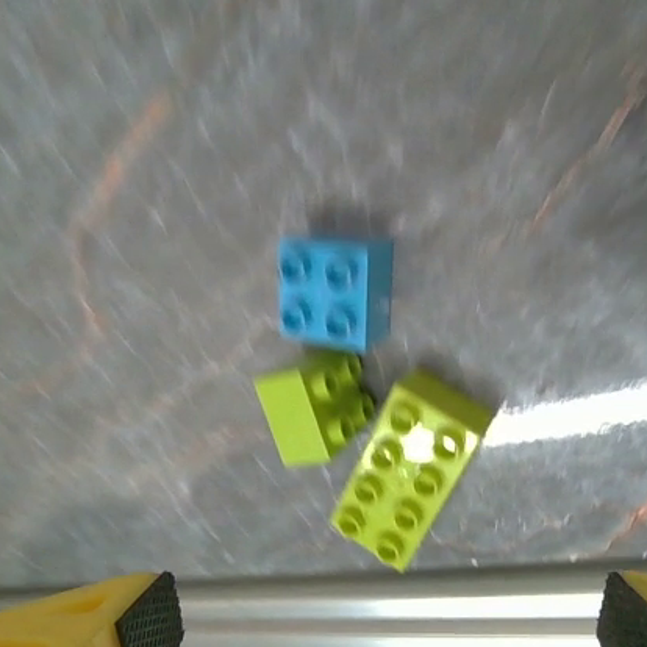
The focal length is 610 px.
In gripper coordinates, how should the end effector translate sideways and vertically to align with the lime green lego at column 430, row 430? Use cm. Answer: 1.3 cm right, 2.9 cm down
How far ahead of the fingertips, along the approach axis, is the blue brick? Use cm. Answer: 11.1 cm
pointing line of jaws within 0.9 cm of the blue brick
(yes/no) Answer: No
